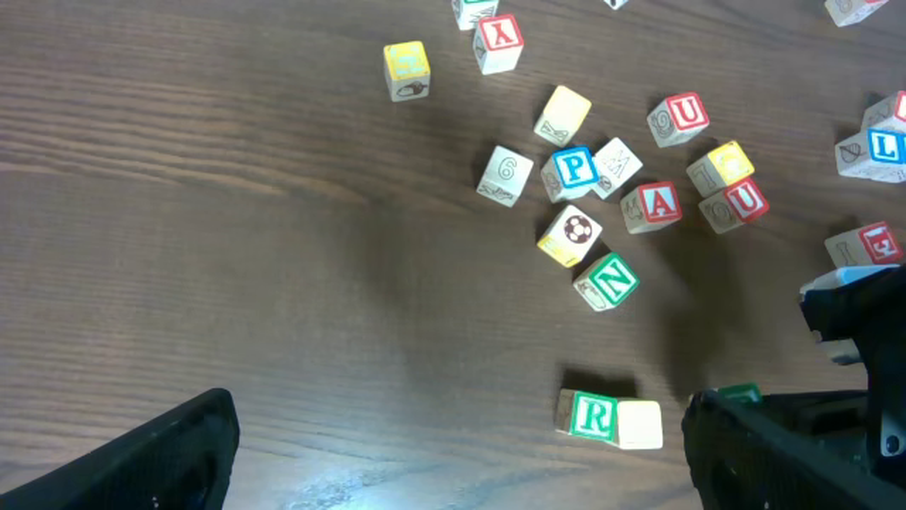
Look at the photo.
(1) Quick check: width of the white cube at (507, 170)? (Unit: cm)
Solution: From the image, the width of the white cube at (507, 170) is estimated at 3.0 cm.
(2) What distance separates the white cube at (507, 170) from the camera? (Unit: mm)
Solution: From the lens, the white cube at (507, 170) is about 331 mm away.
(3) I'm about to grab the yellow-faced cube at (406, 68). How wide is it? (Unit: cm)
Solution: The real-world width of the yellow-faced cube at (406, 68) is close to 3.4 cm.
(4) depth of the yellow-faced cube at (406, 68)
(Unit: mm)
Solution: The yellow-faced cube at (406, 68) lies at roughly 340 mm from the camera.
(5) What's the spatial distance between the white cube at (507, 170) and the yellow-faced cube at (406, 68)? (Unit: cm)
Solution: Between the white cube at (507, 170) and the yellow-faced cube at (406, 68), the distance is 10.7 cm.
